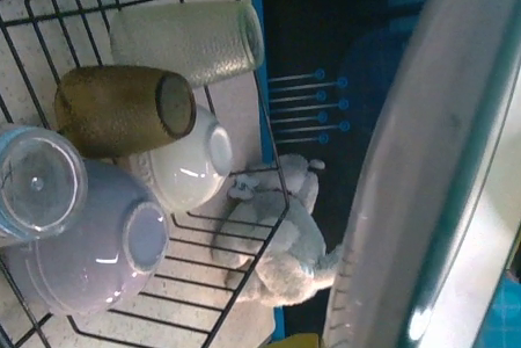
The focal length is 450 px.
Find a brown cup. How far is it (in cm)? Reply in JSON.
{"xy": [123, 108], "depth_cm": 31.4}
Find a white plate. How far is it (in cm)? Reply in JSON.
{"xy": [459, 149], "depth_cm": 5.1}
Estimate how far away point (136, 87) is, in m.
0.315
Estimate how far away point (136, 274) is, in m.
0.308
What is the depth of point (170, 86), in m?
0.326
